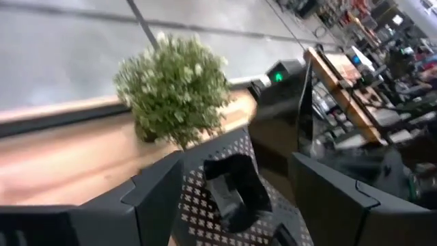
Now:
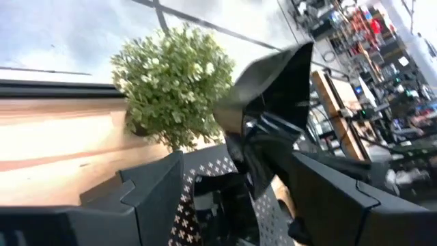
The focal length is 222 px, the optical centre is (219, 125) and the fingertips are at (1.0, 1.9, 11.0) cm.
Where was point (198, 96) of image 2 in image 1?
[193, 95]
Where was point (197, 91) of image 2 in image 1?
[192, 91]
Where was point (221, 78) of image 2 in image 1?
[211, 75]
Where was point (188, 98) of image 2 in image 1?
[185, 99]
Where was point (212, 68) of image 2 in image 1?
[200, 68]
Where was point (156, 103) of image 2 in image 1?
[158, 109]
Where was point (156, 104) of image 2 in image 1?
[159, 110]
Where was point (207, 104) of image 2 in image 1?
[202, 100]
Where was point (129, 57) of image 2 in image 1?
[127, 74]
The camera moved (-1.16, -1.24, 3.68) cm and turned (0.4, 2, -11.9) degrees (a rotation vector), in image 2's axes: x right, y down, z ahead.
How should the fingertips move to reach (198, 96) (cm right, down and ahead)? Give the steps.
Same point in image 1: (193, 95)
Lens distortion: small
Without the rotation = (193, 95) rotated by (-0.4, -2, 11.9) degrees = (192, 91)
Parallax in x = 192 - 198 = -6 px, too small to triangulate
Depth by eye ≈ 26.2 cm
Right of the camera ≈ -2.6 cm
Down from the camera ≈ -3.3 cm
From the fingertips = (right, down, depth) - fingertips = (-2.6, -3.3, 26.2) - (1.0, 1.9, 11.0) = (-3.6, -5.2, 15.2) cm
Between the fingers? no
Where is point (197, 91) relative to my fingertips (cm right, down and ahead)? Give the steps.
Same point in image 1: (192, 91)
Lens distortion: small
Without the rotation = (192, 91) rotated by (-0.4, -2, 11.9) degrees = (192, 87)
Parallax in x = 192 - 197 = -5 px, too small to triangulate
Depth by eye ≈ 26.6 cm
Right of the camera = (x - centre x) · depth / focal length = (197 - 219) · 26.6 / 222 = -2.6 cm
Down from the camera = (y - centre y) · depth / focal length = (91 - 125) · 26.6 / 222 = -4.1 cm
From the fingertips = (right, down, depth) - fingertips = (-2.6, -4.1, 26.6) - (1.0, 1.9, 11.0) = (-3.6, -6.0, 15.6) cm
Between the fingers? no
